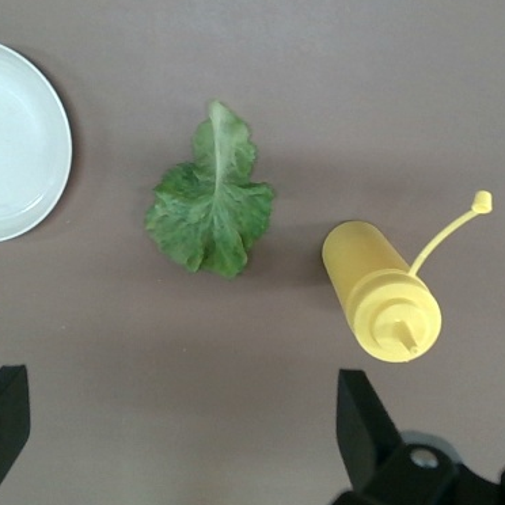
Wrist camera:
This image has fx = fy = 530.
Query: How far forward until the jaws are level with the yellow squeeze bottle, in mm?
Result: That'd be 191 mm.
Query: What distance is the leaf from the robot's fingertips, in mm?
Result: I estimate 352 mm.
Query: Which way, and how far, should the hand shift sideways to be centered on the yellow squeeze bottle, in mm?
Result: 127 mm to the right, approximately.
